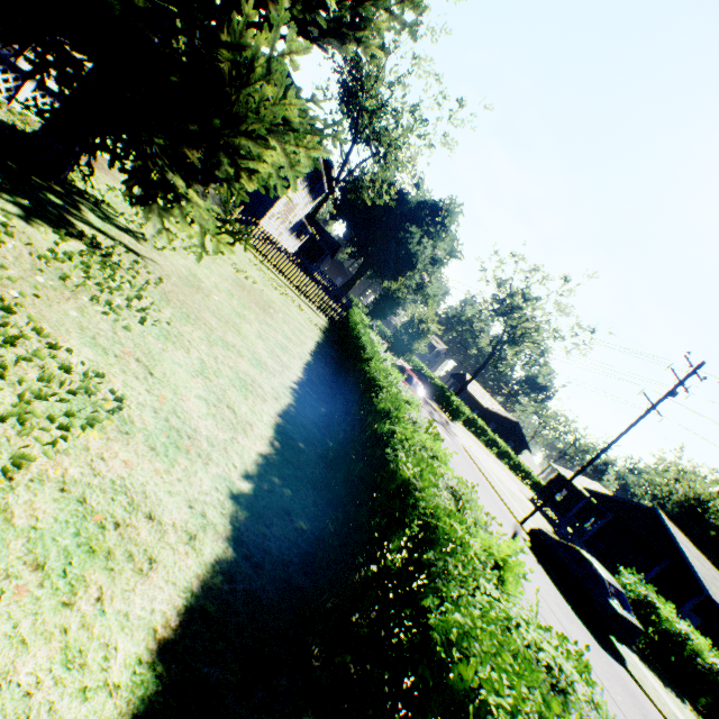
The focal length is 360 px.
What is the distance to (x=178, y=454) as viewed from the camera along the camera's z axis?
3.84 m

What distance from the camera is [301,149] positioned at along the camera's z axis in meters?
6.48

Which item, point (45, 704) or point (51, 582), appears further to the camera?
point (51, 582)

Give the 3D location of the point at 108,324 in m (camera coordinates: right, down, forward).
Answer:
(-3.30, -0.47, 4.73)

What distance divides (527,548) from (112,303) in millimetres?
17029

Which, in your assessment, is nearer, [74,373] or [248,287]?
[74,373]

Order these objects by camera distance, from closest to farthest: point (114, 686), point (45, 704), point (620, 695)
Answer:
point (45, 704) → point (114, 686) → point (620, 695)

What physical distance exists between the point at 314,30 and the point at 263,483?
9498mm

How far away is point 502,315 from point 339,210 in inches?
1351

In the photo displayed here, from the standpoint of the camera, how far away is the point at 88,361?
3906 millimetres

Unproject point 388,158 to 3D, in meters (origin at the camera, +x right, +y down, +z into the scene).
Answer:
(4.15, -29.02, 52.03)

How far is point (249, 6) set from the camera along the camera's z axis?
5.00m

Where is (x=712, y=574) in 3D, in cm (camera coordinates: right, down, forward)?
(2422, 1475, 2464)

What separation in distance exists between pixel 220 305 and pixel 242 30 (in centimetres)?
544

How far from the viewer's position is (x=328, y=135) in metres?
8.94

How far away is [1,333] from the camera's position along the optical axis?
328 centimetres

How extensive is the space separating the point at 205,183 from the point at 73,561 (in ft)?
24.4

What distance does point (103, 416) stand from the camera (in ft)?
11.4

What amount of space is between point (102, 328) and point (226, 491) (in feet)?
8.66

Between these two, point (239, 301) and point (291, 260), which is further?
point (291, 260)

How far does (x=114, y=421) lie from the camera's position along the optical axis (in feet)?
11.4

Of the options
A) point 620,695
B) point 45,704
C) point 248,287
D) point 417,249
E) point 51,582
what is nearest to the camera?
point 45,704

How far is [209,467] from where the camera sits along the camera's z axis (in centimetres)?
405
